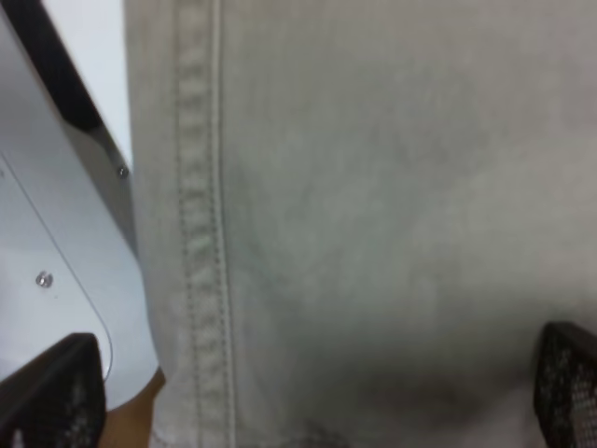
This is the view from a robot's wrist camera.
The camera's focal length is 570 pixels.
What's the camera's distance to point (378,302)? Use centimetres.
roughly 12.9 centimetres
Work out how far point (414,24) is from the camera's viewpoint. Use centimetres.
roughly 11.7 centimetres
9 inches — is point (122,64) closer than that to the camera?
yes
